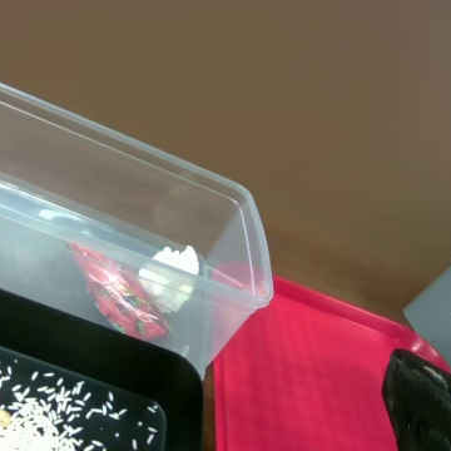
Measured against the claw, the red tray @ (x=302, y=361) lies right.
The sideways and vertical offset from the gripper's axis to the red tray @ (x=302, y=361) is 108 mm right and 215 mm down.
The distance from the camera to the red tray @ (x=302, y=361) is 389 mm.
